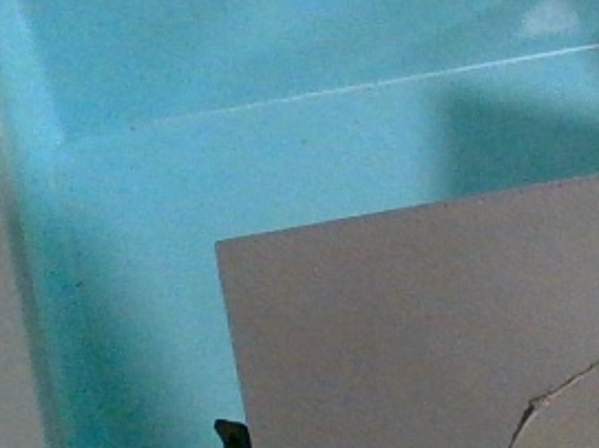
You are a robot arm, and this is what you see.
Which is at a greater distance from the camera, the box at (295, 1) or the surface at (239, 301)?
box at (295, 1)
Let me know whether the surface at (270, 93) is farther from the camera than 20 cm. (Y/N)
Y.
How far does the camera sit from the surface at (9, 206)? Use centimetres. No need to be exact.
18
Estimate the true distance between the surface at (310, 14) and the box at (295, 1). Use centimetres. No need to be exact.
1
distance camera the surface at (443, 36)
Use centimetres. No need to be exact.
32
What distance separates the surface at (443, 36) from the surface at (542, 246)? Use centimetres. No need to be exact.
24
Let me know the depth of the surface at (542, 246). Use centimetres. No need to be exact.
9
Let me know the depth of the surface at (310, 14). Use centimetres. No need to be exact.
29
